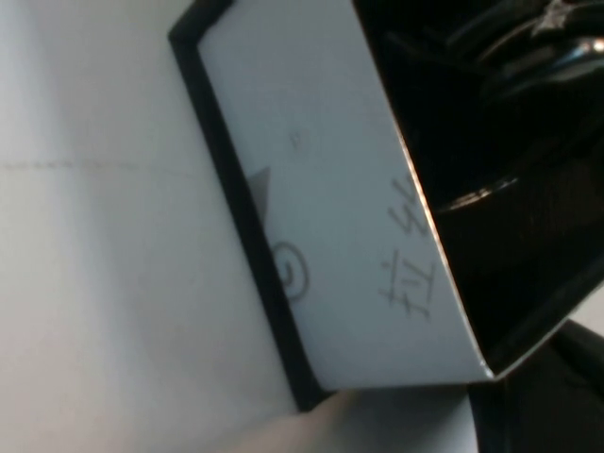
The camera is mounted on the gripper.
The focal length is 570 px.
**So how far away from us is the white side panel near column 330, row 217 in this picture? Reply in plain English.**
The depth is 8 cm.

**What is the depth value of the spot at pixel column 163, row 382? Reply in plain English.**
8 cm, roughly.

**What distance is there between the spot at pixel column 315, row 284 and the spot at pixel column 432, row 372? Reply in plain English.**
Best guess: 2 cm.

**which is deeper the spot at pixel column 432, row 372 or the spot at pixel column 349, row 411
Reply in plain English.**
I'd go with the spot at pixel column 349, row 411.

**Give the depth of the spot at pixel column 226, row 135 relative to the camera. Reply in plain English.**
The depth is 9 cm.

